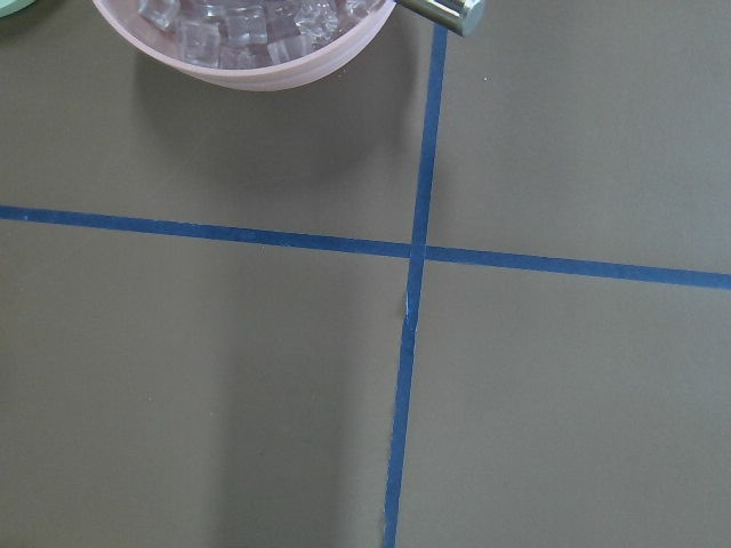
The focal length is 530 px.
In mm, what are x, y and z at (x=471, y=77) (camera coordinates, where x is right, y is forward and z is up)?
(73, 370, 137)

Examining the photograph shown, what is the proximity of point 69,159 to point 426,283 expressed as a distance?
0.910 feet

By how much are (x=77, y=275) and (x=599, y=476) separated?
0.39 metres

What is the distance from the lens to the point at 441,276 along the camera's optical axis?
14.40 inches

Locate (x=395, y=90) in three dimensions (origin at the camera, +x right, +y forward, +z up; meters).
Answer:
(0.020, 0.373, 0.128)

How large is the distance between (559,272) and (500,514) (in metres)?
0.17

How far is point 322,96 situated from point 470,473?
282mm

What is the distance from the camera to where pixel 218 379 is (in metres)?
0.37

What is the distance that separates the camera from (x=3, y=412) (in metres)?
0.38

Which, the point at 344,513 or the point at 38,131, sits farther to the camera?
the point at 38,131

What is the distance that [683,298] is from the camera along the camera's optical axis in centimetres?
35.4

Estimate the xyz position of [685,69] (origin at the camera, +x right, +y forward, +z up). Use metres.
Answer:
(0.218, 0.360, 0.139)

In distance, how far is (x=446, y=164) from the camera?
1.210 feet

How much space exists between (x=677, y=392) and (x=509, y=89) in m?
0.23

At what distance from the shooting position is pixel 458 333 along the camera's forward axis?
0.36 meters

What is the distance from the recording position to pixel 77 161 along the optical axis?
0.39m

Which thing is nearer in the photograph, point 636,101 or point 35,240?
point 636,101

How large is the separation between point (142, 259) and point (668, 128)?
0.38 meters

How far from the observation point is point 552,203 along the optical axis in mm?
363

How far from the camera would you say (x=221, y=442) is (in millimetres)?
372
